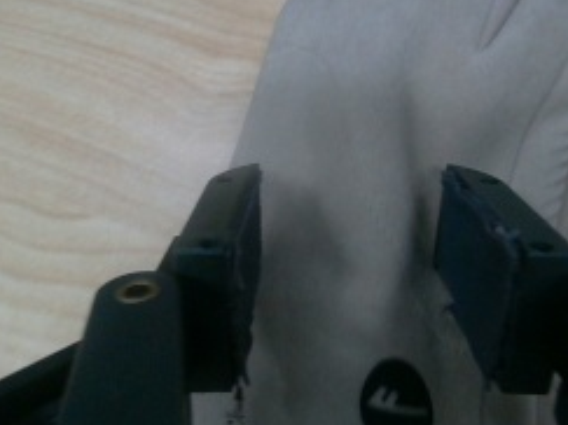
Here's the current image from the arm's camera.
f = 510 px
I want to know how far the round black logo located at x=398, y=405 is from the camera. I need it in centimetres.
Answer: approx. 9.5cm
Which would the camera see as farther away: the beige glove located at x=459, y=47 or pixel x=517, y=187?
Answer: the beige glove located at x=459, y=47
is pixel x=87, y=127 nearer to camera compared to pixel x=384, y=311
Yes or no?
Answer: no
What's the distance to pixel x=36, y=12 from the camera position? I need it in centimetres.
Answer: approx. 18.5cm
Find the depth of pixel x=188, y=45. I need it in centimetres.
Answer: approx. 16.6cm
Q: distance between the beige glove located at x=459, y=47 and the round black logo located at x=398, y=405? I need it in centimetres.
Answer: approx. 9.2cm
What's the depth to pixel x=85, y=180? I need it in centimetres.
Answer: approx. 15.0cm
